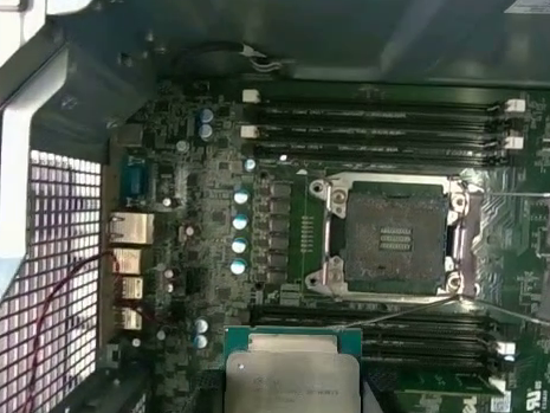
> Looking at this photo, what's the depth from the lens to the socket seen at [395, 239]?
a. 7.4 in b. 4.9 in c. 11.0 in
c
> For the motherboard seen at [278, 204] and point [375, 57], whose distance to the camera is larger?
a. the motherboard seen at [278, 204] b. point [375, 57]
a
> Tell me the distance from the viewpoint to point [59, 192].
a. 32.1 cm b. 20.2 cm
b
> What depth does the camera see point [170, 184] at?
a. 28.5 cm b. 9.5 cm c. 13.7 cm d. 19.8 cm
a
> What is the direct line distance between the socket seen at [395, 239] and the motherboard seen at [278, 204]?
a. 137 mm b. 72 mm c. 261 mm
b
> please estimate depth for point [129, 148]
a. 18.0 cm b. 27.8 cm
b
